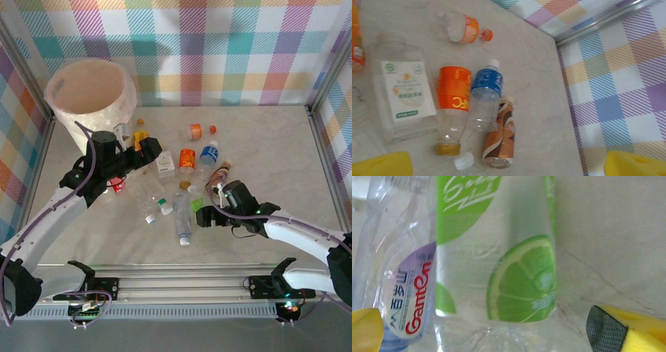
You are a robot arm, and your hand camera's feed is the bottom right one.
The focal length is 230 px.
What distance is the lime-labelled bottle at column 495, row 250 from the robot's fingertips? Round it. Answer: 0.03 m.
